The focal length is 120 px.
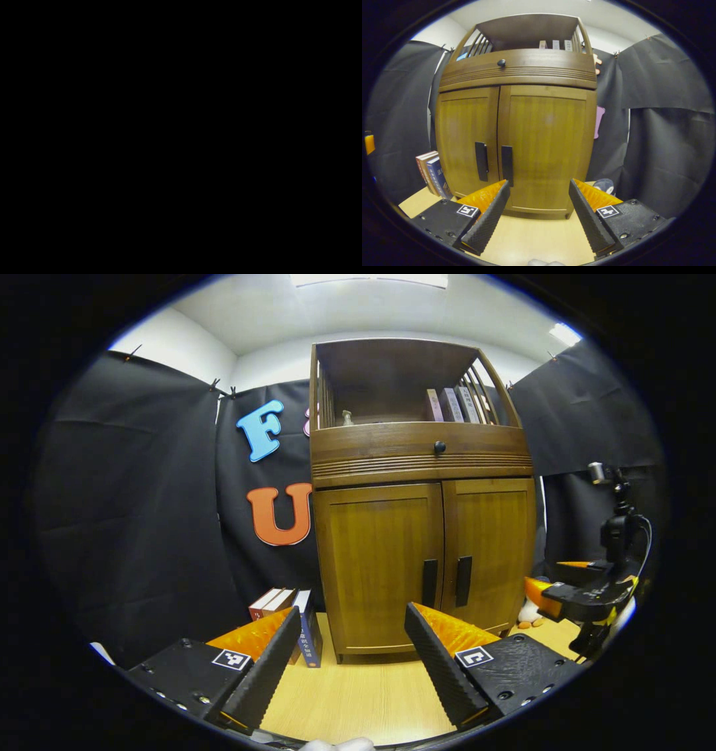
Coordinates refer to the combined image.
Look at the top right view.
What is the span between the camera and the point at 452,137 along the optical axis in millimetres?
337

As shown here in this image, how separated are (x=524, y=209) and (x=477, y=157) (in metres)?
0.307

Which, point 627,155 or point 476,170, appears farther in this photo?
point 627,155

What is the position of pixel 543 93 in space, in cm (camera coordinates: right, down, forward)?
(1.2, -12.3, 30.4)

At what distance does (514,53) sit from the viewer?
0.287 m

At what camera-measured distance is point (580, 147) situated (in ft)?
1.058

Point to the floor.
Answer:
(531,236)

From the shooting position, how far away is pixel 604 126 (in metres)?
0.880

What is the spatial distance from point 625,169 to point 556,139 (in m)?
0.961

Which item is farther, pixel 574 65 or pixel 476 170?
pixel 476 170

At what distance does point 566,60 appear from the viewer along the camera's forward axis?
0.938 ft

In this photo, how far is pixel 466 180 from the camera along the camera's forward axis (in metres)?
0.370

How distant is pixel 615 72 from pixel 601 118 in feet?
1.879

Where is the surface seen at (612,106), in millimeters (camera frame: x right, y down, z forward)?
(638, -264, 854)

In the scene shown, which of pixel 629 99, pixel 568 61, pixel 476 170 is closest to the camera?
pixel 568 61

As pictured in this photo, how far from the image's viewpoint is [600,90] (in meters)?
0.829

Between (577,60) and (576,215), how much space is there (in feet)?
2.426

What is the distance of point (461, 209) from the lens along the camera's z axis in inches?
2.38
